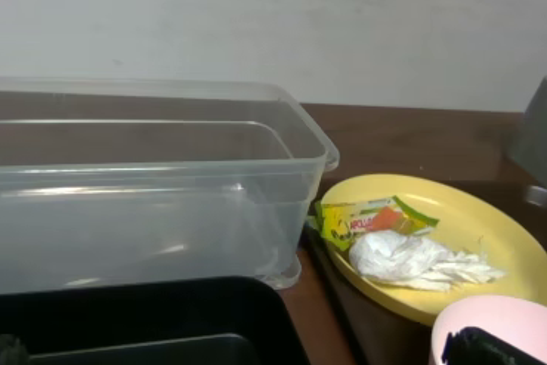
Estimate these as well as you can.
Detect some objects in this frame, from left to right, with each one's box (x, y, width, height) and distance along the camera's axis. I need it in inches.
1. yellow snack wrapper: [312, 197, 127, 54]; 14.8 in
2. crumpled white tissue: [349, 231, 157, 60]; 13.0 in

